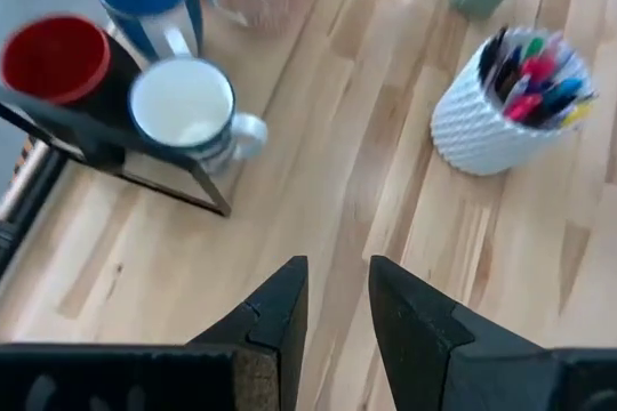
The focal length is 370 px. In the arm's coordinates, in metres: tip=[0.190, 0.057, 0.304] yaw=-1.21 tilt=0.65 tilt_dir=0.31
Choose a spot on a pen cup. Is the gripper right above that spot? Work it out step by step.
Pen cup: at (483, 143)
Spot straight below the gripper: (309, 310)
Offset right in the image ≈ 0.179 m
Offset up in the image ≈ 0.166 m
Image right, in the arm's axes = (cos(yaw), sin(yaw)) = (cos(-1.21), sin(-1.21)) = (0.353, -0.936)
Image up, in the arm's axes = (-sin(yaw), cos(yaw)) = (0.936, 0.353)
Move = offset right × image right + offset up × image up = 0.179 × (0.353, -0.936) + 0.166 × (0.936, 0.353) = (0.219, -0.109) m
New position = tip + move = (0.190, 0.057) + (0.219, -0.109) = (0.409, -0.052) m
Length of the move = √(0.219² + (-0.109)²) = 0.245 m
Lined up (within 0.02 m)? 0.245 ≥ 0.02, so no
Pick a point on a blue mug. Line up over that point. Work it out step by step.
Blue mug: at (149, 23)
Spot straight below the gripper: (309, 310)
Offset right in the image ≈ -0.148 m
Offset up in the image ≈ 0.239 m
Image right, in the arm's axes = (cos(yaw), sin(yaw)) = (cos(-1.21), sin(-1.21)) = (0.353, -0.936)
Image up, in the arm's axes = (-sin(yaw), cos(yaw)) = (0.936, 0.353)
Move = offset right × image right + offset up × image up = -0.148 × (0.353, -0.936) + 0.239 × (0.936, 0.353) = (0.171, 0.223) m
New position = tip + move = (0.190, 0.057) + (0.171, 0.223) = (0.361, 0.280) m
Length of the move = √(0.171² + 0.223²) = 0.281 m
Already lined up (within 0.02 m)? 0.281 ≥ 0.02, so no
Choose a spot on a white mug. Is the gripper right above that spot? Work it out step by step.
White mug: at (186, 118)
Spot straight below the gripper: (309, 310)
Offset right in the image ≈ -0.105 m
Offset up in the image ≈ 0.143 m
Image right, in the arm's axes = (cos(yaw), sin(yaw)) = (cos(-1.21), sin(-1.21)) = (0.353, -0.936)
Image up, in the arm's axes = (-sin(yaw), cos(yaw)) = (0.936, 0.353)
Move = offset right × image right + offset up × image up = -0.105 × (0.353, -0.936) + 0.143 × (0.936, 0.353) = (0.097, 0.149) m
New position = tip + move = (0.190, 0.057) + (0.097, 0.149) = (0.287, 0.206) m
Length of the move = √(0.097² + 0.149²) = 0.178 m
Lined up (within 0.02 m)? 0.178 ≥ 0.02, so no
